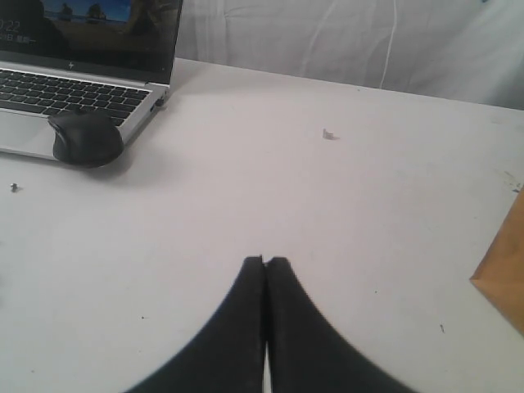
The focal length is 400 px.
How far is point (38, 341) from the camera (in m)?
0.27
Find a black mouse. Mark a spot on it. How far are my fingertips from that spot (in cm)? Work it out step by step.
Where the fingertips would meet: pixel (266, 285), depth: about 12.0 cm
Black mouse: pixel (86, 137), depth: about 40.0 cm
Forward = object depth - fingertip depth = 40.0 - 12.0 = 28.0 cm
Right of the fingertips: about -17.4 cm
Down from the fingertips: about -7.2 cm
Total distance = sqrt(forward^2 + right^2 + down^2) = sqrt(28.0^2 + (-17.4)^2 + (-7.2)^2) = 33.7 cm
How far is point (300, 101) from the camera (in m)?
0.62
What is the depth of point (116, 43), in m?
0.57
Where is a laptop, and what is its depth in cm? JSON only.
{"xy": [81, 82], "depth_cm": 55.3}
